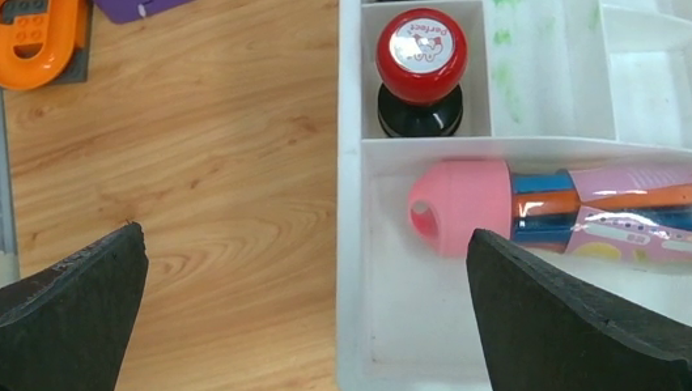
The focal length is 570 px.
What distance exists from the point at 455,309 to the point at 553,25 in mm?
153

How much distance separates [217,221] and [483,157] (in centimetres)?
30.7

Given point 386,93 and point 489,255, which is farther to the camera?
point 386,93

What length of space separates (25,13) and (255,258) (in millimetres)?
344

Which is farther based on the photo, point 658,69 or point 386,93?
point 658,69

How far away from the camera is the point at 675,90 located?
27.9 centimetres

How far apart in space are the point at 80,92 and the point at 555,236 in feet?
1.554

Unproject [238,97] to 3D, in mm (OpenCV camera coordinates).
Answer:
(-101, -92, 520)

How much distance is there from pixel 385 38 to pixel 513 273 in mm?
127

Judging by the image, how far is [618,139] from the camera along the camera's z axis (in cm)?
25.1

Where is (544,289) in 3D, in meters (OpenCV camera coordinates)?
(0.036, 0.017, 0.106)

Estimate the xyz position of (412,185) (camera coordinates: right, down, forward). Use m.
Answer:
(0.032, -0.005, 0.277)

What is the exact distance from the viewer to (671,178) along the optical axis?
22.8 cm

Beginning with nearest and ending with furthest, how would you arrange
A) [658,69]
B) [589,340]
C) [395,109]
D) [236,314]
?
[589,340] < [395,109] < [658,69] < [236,314]

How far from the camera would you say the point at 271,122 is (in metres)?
0.512

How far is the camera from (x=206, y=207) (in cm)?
50.0

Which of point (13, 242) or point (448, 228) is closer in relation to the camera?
point (448, 228)

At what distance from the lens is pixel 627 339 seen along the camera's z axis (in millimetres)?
83

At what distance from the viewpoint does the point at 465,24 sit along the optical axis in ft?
0.818

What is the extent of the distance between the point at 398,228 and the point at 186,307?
10.85 inches

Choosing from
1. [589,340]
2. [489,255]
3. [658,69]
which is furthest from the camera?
[658,69]

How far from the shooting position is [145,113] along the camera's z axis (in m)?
0.525

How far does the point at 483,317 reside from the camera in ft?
0.460
